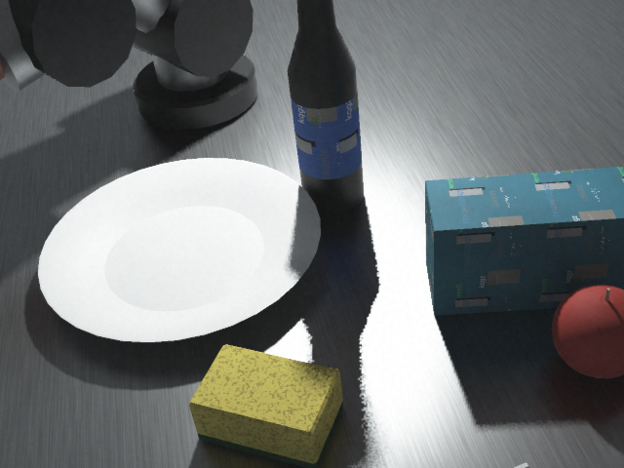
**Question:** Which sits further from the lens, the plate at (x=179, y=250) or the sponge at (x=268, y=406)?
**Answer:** plate

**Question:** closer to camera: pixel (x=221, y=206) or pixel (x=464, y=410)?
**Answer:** pixel (x=464, y=410)

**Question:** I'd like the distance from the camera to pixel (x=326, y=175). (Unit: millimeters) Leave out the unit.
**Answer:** 759

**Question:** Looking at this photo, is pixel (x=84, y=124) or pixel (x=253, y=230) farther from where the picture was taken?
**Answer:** pixel (x=84, y=124)

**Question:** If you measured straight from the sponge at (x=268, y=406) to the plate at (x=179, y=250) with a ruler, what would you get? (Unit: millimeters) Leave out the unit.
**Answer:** 240

